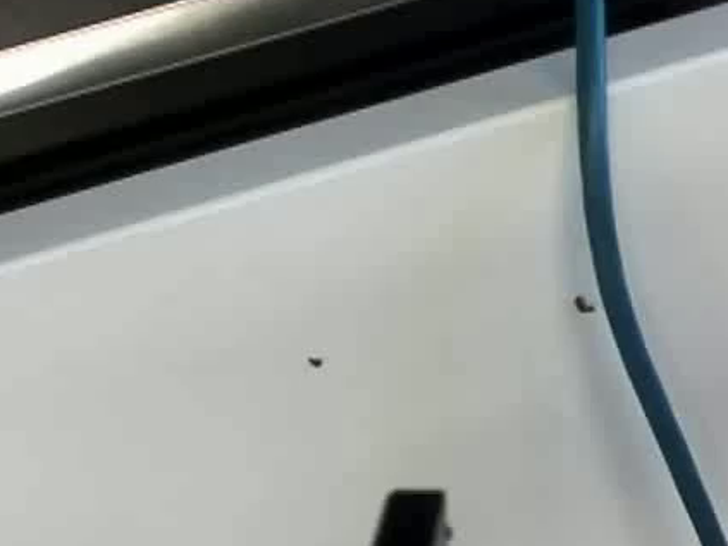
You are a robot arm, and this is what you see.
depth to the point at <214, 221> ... 38.3cm
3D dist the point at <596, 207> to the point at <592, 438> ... 9.1cm
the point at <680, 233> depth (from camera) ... 40.4cm
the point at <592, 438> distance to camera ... 43.5cm
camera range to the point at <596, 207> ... 38.9cm
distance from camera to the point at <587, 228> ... 39.7cm
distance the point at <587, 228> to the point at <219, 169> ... 11.4cm
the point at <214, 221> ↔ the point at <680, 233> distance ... 14.7cm
